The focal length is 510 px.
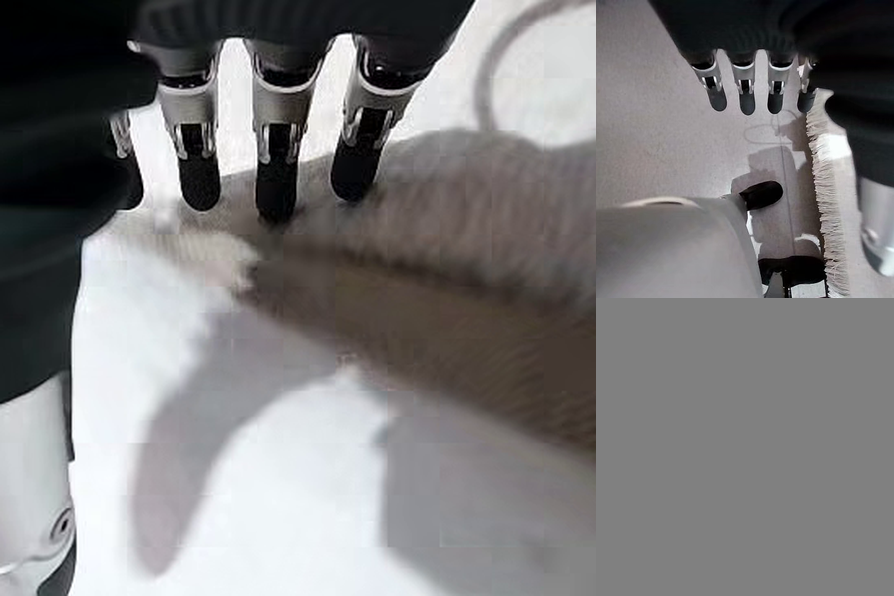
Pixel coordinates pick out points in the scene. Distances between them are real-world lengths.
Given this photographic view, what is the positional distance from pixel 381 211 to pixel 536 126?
0.046m

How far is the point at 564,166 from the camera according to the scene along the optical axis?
159 millimetres

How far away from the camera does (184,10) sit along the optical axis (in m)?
0.068

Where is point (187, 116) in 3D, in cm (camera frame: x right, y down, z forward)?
(-3.2, -5.2, 14.9)

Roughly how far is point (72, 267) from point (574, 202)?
0.139m

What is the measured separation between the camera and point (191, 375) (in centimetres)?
16.9

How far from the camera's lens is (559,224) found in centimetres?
15.5

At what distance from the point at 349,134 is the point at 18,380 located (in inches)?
4.52

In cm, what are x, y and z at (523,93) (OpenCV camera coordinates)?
(6.3, -5.8, 16.8)

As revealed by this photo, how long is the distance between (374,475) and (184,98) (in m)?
0.115

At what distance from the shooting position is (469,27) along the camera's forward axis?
0.583 ft

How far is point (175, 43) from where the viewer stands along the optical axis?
0.250 feet

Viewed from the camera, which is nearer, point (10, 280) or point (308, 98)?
point (10, 280)

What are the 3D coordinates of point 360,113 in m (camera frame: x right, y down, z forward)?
(0.015, -0.046, 0.139)

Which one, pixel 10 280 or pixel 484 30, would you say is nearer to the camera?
pixel 10 280

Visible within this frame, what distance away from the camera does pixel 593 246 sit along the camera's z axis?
15.1 cm

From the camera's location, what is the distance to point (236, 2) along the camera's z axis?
6.9 centimetres

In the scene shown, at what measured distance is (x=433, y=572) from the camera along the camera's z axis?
0.427 feet

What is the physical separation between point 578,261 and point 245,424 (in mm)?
100

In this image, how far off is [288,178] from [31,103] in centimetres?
12.7
